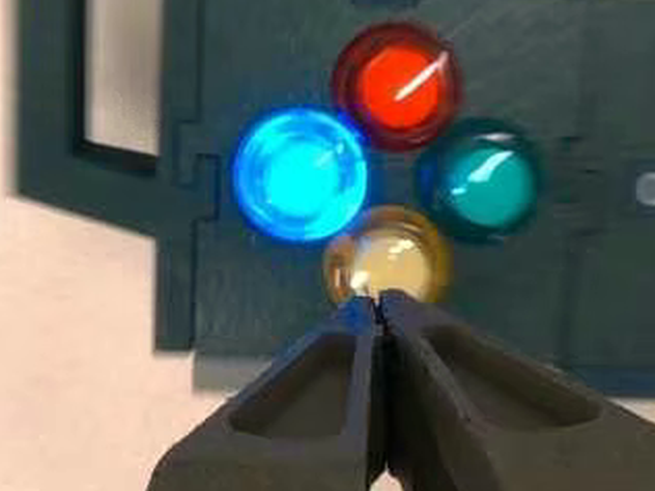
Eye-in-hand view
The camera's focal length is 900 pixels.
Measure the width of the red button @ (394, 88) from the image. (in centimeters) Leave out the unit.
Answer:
3
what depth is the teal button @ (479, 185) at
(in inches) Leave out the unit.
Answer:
9
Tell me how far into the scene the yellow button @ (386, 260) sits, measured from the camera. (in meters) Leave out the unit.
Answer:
0.23
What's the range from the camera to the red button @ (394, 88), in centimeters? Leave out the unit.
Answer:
23
